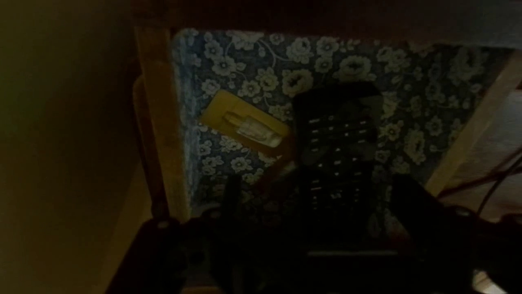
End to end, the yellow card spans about 7.1 cm.
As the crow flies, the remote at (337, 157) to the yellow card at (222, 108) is 8.4 cm.
